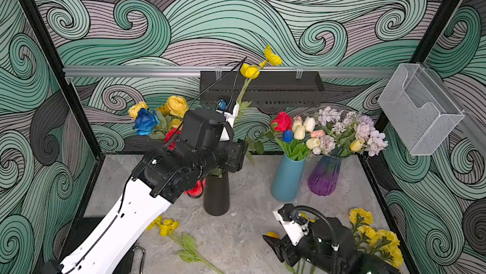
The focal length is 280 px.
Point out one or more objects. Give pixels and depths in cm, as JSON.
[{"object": "black vase", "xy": [216, 198], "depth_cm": 101.2}, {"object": "teal ceramic vase", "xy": [287, 175], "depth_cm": 96.6}, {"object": "pink lilac flower bunch", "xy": [345, 131], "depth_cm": 90.6}, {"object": "black left corner post", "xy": [78, 113], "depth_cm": 108.7}, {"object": "black corner frame post", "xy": [376, 132], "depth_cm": 88.0}]
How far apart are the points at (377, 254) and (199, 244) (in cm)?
58.2
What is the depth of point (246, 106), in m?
0.864
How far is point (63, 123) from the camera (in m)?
1.027
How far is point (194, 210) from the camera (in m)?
1.049
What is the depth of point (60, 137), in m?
0.995
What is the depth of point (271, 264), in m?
0.919
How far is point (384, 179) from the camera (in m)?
1.143
